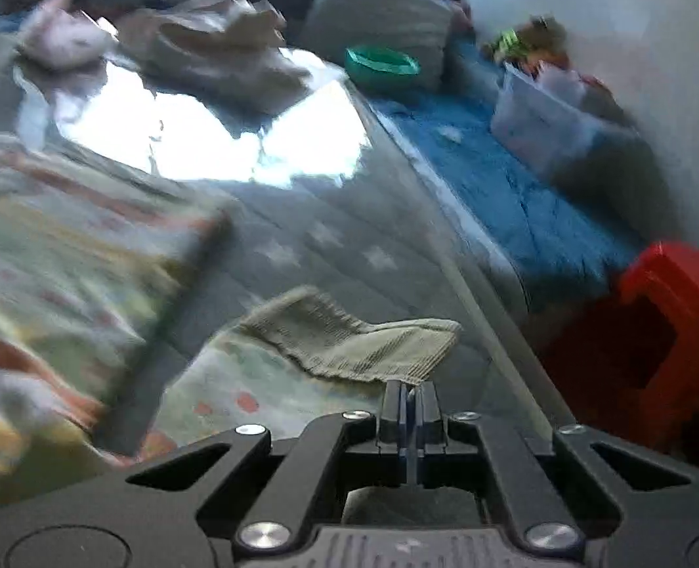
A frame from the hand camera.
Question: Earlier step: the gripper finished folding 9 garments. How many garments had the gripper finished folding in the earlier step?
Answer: 9 garments

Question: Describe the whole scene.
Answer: A dark gripper reaches over a shiny surface with a star pattern, where patterned fabric items are lying. Bright light reflects off the far part of the surface, near a green bowl. To the right are a blue covering, a translucent bin filled with items and a red plastic piece of furniture.

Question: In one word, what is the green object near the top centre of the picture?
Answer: Bowl

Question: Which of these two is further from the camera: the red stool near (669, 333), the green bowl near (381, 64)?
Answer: the green bowl

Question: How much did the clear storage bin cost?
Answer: The photo gives no way to tell what the bin cost.

